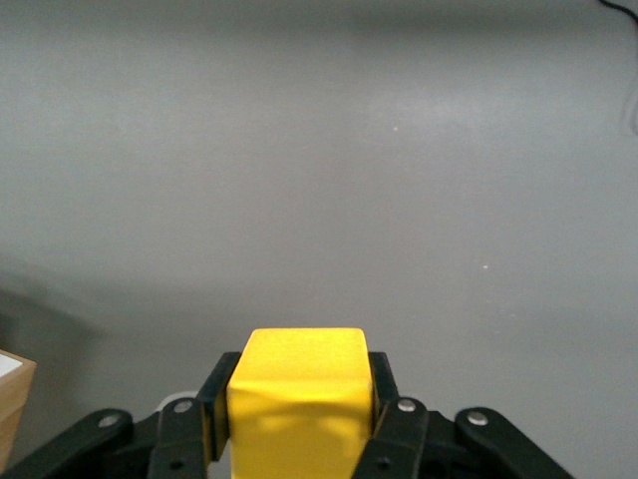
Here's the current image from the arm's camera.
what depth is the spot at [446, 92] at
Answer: I'd say 51.4cm.
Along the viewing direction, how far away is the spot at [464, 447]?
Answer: The camera is 10.3cm from the spot at [464, 447].
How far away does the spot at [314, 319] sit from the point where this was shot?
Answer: Its depth is about 57.4cm.
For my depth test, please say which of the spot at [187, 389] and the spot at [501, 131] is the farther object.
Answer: The spot at [187, 389] is further.
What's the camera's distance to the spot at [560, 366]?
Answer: Approximately 57.5cm.
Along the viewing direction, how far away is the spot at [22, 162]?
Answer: Estimated at 54.7cm.
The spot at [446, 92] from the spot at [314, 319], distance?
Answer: ~36.7cm
